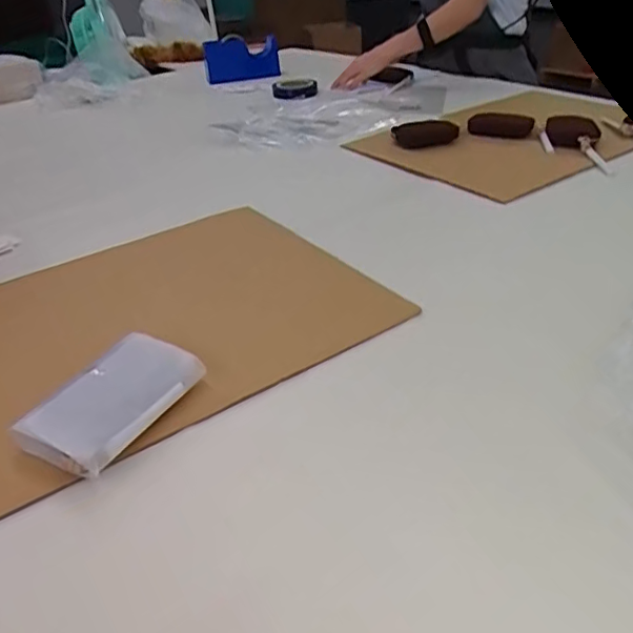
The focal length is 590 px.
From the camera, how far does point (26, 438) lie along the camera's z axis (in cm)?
46.2

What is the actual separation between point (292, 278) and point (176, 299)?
156 mm

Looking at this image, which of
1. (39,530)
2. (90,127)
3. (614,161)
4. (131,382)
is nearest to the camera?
(39,530)

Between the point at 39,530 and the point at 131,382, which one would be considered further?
the point at 131,382

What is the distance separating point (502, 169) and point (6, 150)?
0.937 metres

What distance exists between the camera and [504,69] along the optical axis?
1.481 meters

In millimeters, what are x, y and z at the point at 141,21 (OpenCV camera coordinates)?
(-585, -985, 1979)

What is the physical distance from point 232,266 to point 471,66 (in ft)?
3.326

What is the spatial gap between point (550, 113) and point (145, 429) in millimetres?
916

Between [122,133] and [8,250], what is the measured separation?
48.9 centimetres

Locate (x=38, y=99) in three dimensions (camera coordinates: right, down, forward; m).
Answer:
(-0.682, -0.533, 1.454)

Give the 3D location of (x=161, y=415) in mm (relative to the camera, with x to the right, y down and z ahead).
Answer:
(-132, 84, 504)

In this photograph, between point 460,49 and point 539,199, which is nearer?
point 539,199

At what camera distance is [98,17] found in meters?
1.764

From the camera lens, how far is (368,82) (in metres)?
1.396

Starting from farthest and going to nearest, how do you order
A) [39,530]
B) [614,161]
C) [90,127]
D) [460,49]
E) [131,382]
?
[460,49] → [90,127] → [614,161] → [131,382] → [39,530]

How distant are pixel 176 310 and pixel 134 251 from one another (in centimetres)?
9.6

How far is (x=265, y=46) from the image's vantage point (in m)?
1.630

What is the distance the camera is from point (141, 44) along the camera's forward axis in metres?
2.065

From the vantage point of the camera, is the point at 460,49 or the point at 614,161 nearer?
the point at 614,161

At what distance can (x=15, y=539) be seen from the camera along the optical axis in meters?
0.422

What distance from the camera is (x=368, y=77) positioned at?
1.386 meters

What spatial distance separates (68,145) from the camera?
1.222m
